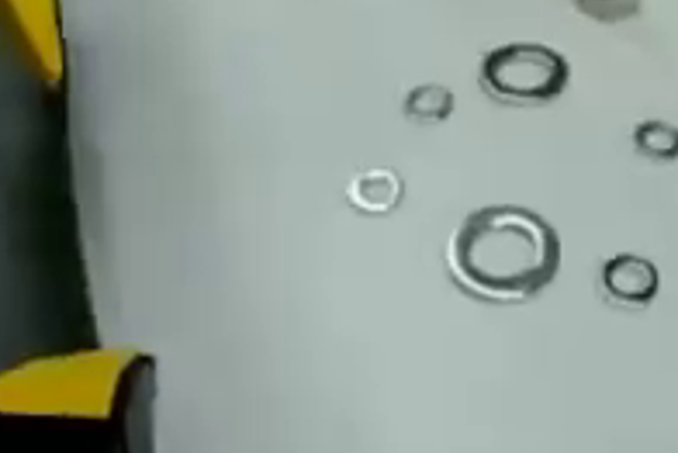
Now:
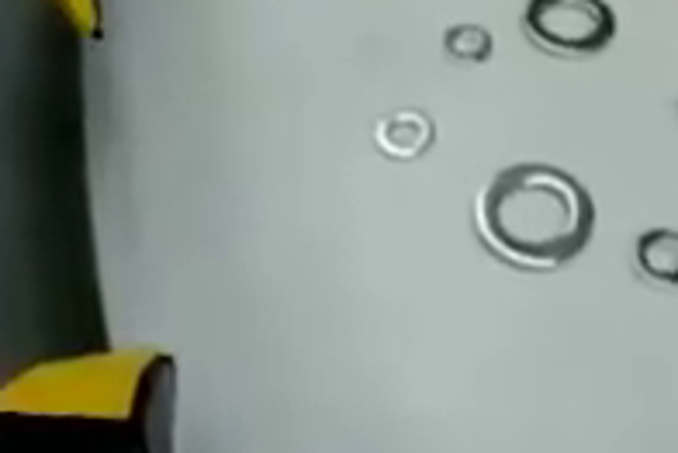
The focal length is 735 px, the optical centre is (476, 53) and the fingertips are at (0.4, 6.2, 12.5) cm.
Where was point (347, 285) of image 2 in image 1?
[329, 332]
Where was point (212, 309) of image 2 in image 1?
[203, 362]
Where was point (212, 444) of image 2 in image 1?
out of view
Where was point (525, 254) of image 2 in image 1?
[497, 289]
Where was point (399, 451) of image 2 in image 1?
out of view
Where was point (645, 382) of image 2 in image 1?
[618, 400]
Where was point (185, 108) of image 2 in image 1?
[166, 178]
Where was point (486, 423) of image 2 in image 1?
[468, 452]
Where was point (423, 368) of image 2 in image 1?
[406, 404]
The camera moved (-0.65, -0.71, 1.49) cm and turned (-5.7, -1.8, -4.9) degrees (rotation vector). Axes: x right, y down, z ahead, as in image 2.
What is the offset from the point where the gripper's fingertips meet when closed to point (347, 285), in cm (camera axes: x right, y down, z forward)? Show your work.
Same point in image 1: (329, 332)
Lens distortion: too large to triangulate
Estimated depth ≈ 19.8 cm
Right of the camera ≈ -3.6 cm
Down from the camera ≈ 6.6 cm
Offset = (right, down, depth) - fingertips = (-3.6, 6.6, 19.8) - (0.4, 6.2, 12.5) = (-4.0, 0.4, 7.3) cm
If I closed now, would that point be between the fingertips? no
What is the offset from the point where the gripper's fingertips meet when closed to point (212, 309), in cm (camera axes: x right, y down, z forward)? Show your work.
Same point in image 1: (203, 362)
Lens distortion: too large to triangulate
Estimated depth ≈ 19.0 cm
Right of the camera ≈ -7.5 cm
Down from the camera ≈ 7.3 cm
Offset = (right, down, depth) - fingertips = (-7.5, 7.3, 19.0) - (0.4, 6.2, 12.5) = (-7.9, 1.1, 6.5) cm
If I closed now, would that point be between the fingertips? no
